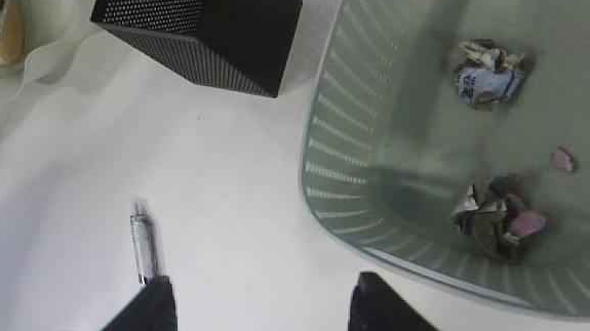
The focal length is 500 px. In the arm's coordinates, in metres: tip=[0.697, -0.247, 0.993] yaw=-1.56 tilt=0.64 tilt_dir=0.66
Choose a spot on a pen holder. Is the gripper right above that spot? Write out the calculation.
Pen holder: pixel (214, 17)
Going straight down, the gripper lands at: (354, 257)
Gap right in the image ≈ -0.071 m
Gap up in the image ≈ 0.119 m
Image right, in the arm's axes = (cos(yaw), sin(yaw)) = (cos(-1.56), sin(-1.56)) = (0.011, -1.000)
Image up, in the arm's axes = (-sin(yaw), cos(yaw)) = (1.000, 0.011)
Move = gap right × image right + gap up × image up = -0.071 × (0.011, -1.000) + 0.119 × (1.000, 0.011) = (0.118, 0.072) m
New position = tip + move = (0.697, -0.247) + (0.118, 0.072) = (0.815, -0.175) m
Length of the move = √(0.118² + 0.072²) = 0.138 m
Lined up (within 0.02 m)? 0.138 ≥ 0.02, so no
